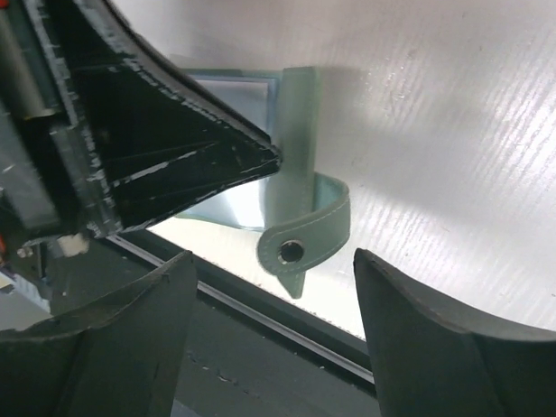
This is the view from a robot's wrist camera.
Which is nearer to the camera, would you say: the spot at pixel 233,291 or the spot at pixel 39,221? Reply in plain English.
The closer one is the spot at pixel 39,221.
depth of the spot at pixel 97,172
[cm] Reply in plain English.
It's about 11.9 cm away.
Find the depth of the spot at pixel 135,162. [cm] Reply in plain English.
I'd estimate 13.5 cm.
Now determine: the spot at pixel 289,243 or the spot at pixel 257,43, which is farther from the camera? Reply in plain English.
The more distant is the spot at pixel 257,43.
